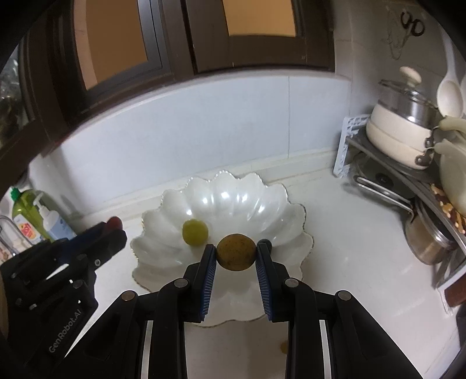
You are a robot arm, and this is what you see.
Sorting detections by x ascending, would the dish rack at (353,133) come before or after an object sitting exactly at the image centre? After
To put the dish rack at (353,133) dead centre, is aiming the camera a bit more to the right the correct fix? Yes
